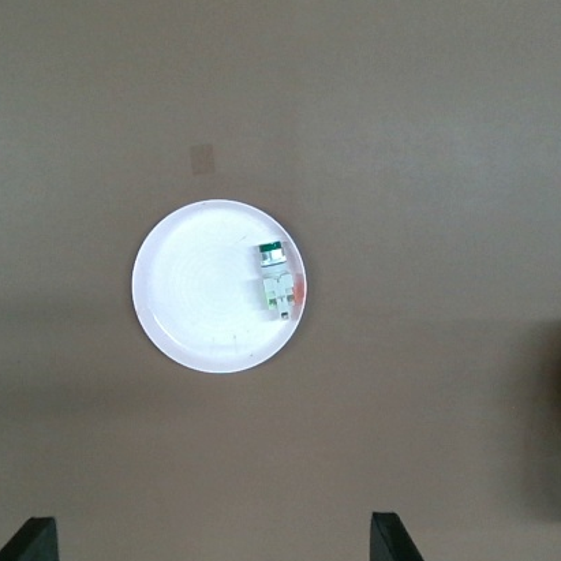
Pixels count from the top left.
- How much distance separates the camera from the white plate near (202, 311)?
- It's about 58.1 centimeters away.
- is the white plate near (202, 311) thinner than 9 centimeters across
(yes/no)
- No.
